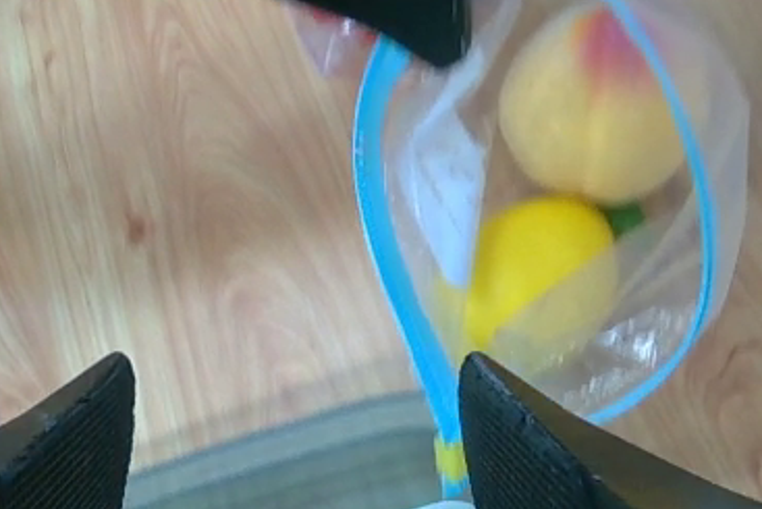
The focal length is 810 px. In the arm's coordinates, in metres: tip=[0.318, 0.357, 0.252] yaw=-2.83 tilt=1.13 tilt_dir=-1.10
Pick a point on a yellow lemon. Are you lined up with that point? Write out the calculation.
Yellow lemon: at (547, 246)
Spot straight below the gripper: (465, 428)
Offset right in the picture ≈ 0.042 m
Offset up in the picture ≈ 0.066 m
Picture right, in the arm's axes = (cos(yaw), sin(yaw)) = (cos(-2.83), sin(-2.83)) = (-0.952, -0.307)
Picture up, in the arm's axes = (-sin(yaw), cos(yaw)) = (0.307, -0.952)
Move = offset right * picture right + offset up * picture up = 0.042 * (-0.952, -0.307) + 0.066 * (0.307, -0.952) = (-0.020, -0.076) m
New position = tip + move = (0.318, 0.357) + (-0.020, -0.076) = (0.298, 0.281) m
Length of the move = sqrt((-0.020)^2 + (-0.076)^2) = 0.079 m
Lined up (within 0.02 m)? 0.079 >= 0.02, so no
